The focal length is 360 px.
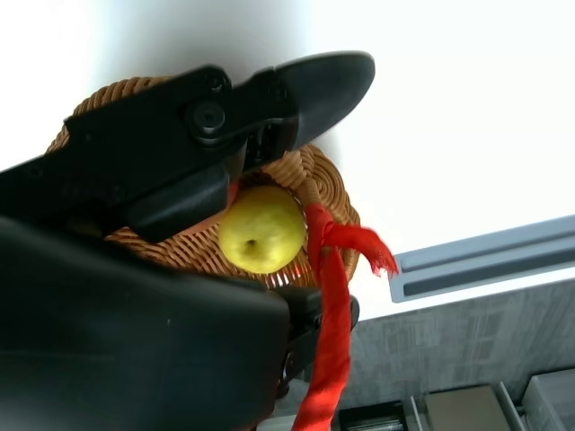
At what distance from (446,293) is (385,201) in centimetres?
16.1

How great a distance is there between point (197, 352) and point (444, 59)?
22.3 centimetres

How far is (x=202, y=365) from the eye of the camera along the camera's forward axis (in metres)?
0.064

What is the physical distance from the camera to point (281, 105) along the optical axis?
0.082 metres

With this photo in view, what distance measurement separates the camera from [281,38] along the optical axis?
0.207m

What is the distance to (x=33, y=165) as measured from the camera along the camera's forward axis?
64 millimetres

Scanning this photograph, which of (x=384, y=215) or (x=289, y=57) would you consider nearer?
(x=289, y=57)

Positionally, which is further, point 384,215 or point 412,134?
point 384,215

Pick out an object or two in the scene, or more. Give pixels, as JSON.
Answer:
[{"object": "apple", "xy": [261, 229]}]

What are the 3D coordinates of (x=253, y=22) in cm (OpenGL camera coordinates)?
(-2.1, 11.2, -20.1)

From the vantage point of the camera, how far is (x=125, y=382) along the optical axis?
5.4 centimetres

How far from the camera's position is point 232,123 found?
75mm

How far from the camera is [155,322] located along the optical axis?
0.059 metres

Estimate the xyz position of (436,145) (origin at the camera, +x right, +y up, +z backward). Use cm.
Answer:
(10.6, 5.3, -25.7)

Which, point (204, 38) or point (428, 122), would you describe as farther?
point (428, 122)

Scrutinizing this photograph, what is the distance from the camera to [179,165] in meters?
0.070

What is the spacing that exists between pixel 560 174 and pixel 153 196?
323 mm

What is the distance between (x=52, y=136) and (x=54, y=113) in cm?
2.0
